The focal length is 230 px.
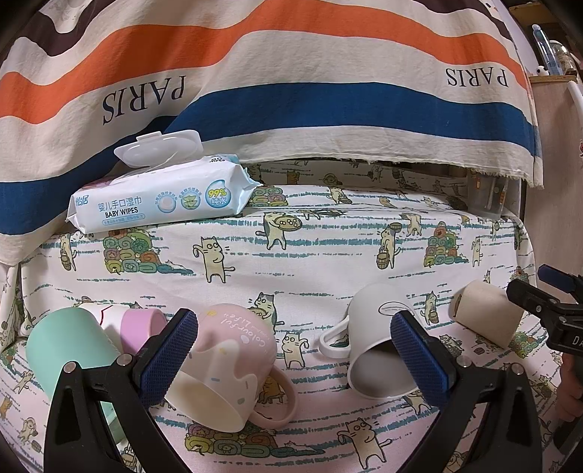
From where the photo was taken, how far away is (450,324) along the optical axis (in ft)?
0.861

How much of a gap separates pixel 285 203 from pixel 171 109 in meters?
0.206

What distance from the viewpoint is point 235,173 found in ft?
0.669

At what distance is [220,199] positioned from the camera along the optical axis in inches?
8.03

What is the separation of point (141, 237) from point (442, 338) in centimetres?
38.4

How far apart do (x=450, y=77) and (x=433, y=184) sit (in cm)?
24.2

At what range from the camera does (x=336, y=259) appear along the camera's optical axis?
0.242 metres

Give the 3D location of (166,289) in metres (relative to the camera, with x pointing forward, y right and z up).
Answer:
(0.221, -0.138, -0.058)

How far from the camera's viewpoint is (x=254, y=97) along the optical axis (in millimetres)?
242

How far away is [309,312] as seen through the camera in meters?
0.252

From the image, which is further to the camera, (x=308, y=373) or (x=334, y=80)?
(x=334, y=80)

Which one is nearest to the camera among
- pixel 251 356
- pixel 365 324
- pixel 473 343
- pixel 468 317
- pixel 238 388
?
pixel 238 388

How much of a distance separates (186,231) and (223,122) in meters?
0.144

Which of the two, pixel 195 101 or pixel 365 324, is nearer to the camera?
pixel 365 324

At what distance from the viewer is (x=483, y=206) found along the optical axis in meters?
0.296

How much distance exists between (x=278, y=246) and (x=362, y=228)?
0.093m

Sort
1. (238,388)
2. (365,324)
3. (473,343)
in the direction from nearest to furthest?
1. (238,388)
2. (365,324)
3. (473,343)

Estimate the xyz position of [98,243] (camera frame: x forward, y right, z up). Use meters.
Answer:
(0.189, -0.215, -0.006)

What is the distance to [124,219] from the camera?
0.181 metres

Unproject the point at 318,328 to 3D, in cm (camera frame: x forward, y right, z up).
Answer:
(25.7, 3.3, -10.9)

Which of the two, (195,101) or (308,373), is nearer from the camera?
(308,373)

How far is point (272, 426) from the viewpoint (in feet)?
0.439

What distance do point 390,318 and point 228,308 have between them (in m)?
0.140
